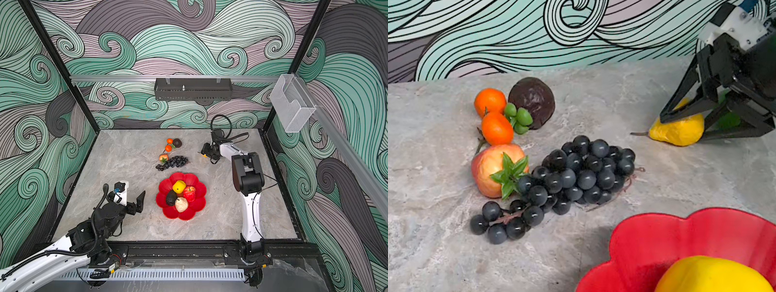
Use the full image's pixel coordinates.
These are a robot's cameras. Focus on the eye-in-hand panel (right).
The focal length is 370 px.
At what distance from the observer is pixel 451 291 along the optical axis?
0.29 metres

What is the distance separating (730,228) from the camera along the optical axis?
0.36 metres

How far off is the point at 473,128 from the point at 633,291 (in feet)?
0.96

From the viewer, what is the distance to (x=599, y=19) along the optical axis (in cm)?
70.9

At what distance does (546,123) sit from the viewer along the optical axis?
0.53 meters

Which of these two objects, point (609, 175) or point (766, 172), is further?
point (766, 172)

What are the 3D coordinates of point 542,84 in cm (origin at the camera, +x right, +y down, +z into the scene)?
(-5.3, -7.1, 48.8)

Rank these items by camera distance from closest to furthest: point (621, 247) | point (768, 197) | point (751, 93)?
point (621, 247)
point (751, 93)
point (768, 197)

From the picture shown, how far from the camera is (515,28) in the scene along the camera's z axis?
0.64 metres

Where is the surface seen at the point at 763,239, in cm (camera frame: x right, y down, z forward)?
(14.8, 7.7, 35.4)

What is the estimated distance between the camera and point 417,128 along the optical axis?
1.517ft

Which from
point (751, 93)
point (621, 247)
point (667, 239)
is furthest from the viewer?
point (751, 93)

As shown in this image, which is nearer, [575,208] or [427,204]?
[427,204]

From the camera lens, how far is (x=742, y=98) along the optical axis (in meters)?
0.46

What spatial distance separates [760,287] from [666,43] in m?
0.60

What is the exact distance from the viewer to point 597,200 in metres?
0.39

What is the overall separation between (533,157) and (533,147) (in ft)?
0.07

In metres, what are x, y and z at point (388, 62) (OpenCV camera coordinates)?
(-0.308, -0.127, 0.558)

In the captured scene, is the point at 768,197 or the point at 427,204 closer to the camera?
the point at 427,204

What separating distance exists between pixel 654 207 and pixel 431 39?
0.41 metres

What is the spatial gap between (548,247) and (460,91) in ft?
1.02

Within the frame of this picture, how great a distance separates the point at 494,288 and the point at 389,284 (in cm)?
9.1

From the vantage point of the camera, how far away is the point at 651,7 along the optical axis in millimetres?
747
